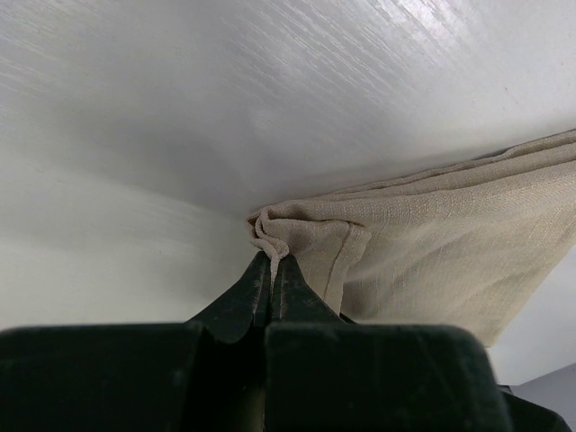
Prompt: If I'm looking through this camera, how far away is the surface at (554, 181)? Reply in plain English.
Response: The camera is separated from the surface at (554, 181) by 0.157 m.

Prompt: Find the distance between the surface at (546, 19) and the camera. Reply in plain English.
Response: The camera is separated from the surface at (546, 19) by 0.113 m.

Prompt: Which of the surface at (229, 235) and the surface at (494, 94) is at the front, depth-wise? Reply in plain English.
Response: Of the surface at (229, 235) and the surface at (494, 94), the shallower in depth is the surface at (494, 94).

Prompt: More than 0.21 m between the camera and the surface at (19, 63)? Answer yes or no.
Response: No

